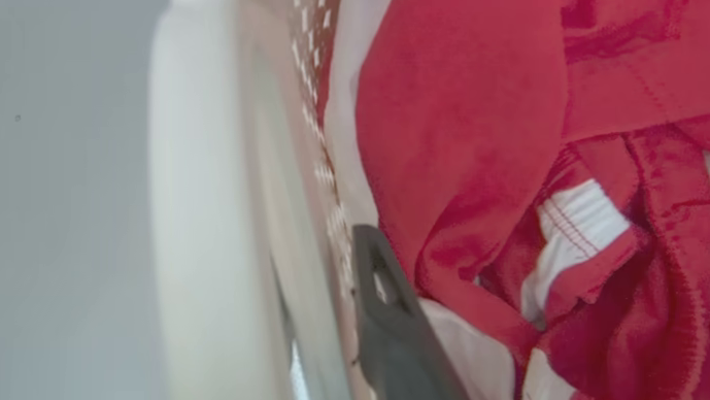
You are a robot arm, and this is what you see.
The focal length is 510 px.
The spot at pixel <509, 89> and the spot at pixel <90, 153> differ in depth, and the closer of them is the spot at pixel <509, 89>.
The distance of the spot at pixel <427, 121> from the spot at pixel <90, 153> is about 113 millimeters.
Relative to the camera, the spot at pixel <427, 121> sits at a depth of 132 millimeters.
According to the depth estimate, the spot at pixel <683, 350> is 141 millimeters from the camera.
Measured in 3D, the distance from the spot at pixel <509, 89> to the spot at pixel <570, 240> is 46 millimeters.
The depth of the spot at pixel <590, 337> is 145 millimeters.
